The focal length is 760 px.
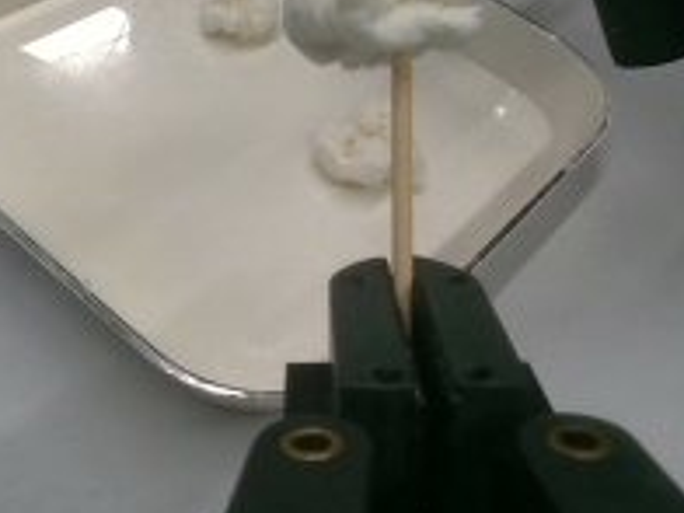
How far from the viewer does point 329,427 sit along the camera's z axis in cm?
7.0

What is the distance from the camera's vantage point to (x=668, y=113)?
0.773ft

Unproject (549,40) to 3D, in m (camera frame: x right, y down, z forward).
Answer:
(0.058, -0.060, 0.214)

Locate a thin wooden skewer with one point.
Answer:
(399, 155)

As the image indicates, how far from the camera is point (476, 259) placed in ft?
0.517

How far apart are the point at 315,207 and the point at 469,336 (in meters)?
0.101

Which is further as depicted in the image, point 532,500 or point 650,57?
point 650,57

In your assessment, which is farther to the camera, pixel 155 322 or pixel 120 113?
pixel 120 113

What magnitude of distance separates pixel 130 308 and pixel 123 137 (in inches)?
1.97

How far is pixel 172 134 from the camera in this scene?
18.5cm

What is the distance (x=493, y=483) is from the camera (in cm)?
7.2

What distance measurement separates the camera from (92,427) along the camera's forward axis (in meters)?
0.137

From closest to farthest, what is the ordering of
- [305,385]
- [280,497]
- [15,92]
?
[280,497], [305,385], [15,92]

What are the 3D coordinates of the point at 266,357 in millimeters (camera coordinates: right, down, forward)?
(-15, 21, 152)

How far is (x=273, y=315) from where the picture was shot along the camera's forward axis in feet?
0.519

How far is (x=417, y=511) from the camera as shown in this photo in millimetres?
78

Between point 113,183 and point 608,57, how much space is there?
165 mm
